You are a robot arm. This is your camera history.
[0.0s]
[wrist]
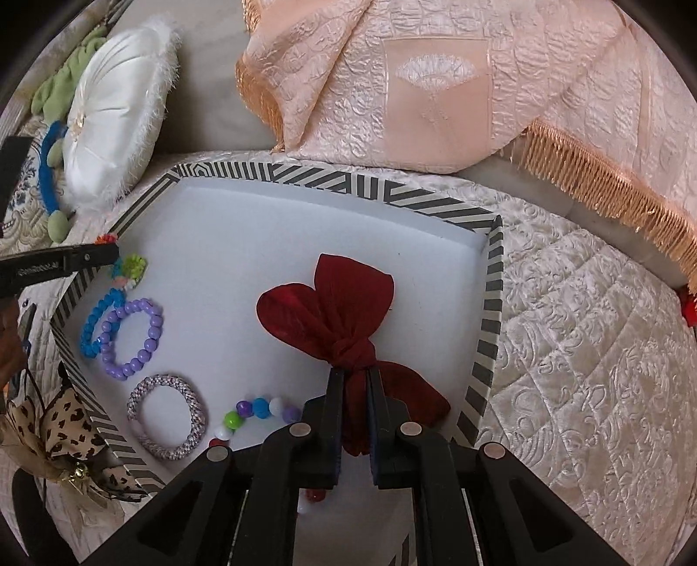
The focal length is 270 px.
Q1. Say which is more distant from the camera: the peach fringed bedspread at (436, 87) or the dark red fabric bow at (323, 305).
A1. Depth comparison of the peach fringed bedspread at (436, 87) and the dark red fabric bow at (323, 305): the farther is the peach fringed bedspread.

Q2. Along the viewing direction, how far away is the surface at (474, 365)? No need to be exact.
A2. The surface at (474, 365) sits 5 in from the camera.

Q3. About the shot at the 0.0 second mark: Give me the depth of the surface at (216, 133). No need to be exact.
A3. From where the picture was taken, the surface at (216, 133) is about 13 in away.

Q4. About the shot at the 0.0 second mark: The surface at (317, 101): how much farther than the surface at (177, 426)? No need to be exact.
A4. The surface at (317, 101) sits deeper in the scene than the surface at (177, 426), by 4 in.

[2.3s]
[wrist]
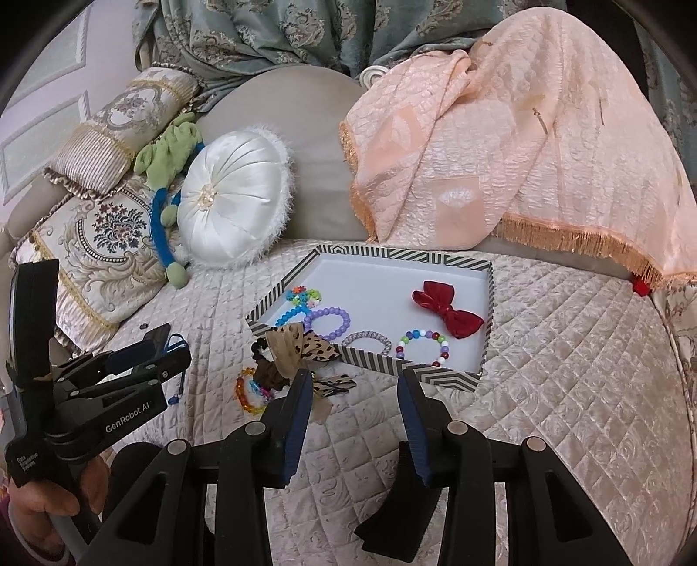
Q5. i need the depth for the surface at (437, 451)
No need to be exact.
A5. From where the picture was taken, the surface at (437, 451) is about 3 in away.

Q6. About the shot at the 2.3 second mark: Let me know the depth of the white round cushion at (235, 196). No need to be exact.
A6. The range from the camera to the white round cushion at (235, 196) is 21 in.

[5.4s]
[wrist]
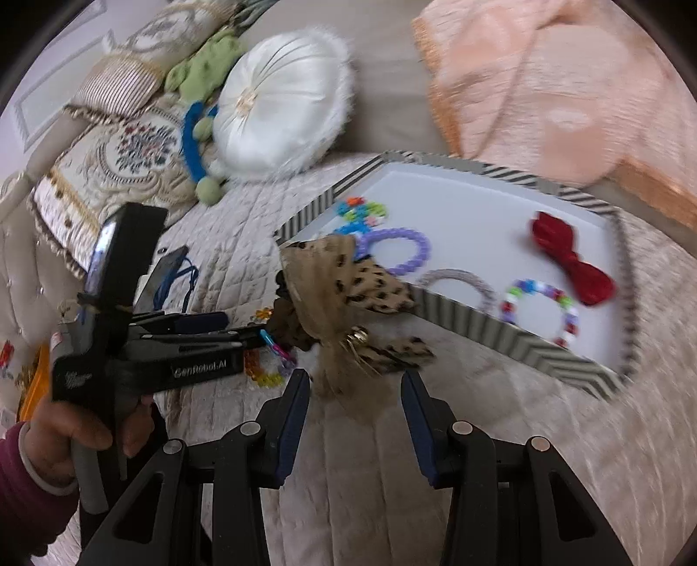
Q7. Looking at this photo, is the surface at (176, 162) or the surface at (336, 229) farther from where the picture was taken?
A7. Of the surface at (176, 162) and the surface at (336, 229), the one with the larger depth is the surface at (176, 162).

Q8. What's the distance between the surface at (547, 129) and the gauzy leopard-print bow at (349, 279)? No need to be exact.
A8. The real-world distance between the surface at (547, 129) and the gauzy leopard-print bow at (349, 279) is approximately 15 in.

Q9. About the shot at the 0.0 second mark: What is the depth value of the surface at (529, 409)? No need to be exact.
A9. The z-distance from the camera to the surface at (529, 409) is 5 in.

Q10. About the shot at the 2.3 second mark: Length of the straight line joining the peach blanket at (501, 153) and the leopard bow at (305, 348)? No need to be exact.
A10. The peach blanket at (501, 153) and the leopard bow at (305, 348) are 18 in apart.

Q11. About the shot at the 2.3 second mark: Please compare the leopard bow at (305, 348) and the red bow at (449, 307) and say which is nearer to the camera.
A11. The nearer to the camera, of the leopard bow at (305, 348) and the red bow at (449, 307), is the leopard bow.

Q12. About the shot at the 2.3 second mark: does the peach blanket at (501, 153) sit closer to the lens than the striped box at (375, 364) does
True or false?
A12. false

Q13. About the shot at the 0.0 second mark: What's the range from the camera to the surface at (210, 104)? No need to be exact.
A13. The distance from the camera to the surface at (210, 104) is 12 in.

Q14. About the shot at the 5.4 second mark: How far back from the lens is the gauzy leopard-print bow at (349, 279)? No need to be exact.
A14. The distance between the lens and the gauzy leopard-print bow at (349, 279) is 6 in.

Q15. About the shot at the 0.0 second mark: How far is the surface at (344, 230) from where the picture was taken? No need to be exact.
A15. The surface at (344, 230) has a depth from the camera of 8 in.

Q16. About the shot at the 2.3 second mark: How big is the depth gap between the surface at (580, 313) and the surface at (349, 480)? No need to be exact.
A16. The distance from the camera to the surface at (580, 313) minus the distance to the surface at (349, 480) comes out to 4 in.

